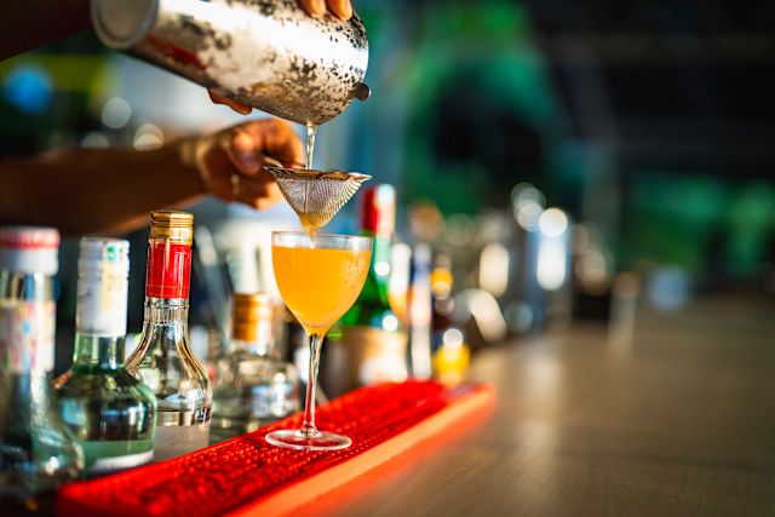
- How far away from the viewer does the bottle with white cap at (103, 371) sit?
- 0.944 m
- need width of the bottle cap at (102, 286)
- 0.033 m
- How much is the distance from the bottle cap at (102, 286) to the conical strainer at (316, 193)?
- 0.232 m
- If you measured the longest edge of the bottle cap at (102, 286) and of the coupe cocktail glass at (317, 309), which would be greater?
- the coupe cocktail glass
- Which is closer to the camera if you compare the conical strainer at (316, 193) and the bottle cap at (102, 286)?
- the bottle cap
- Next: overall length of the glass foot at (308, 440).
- 0.066 m
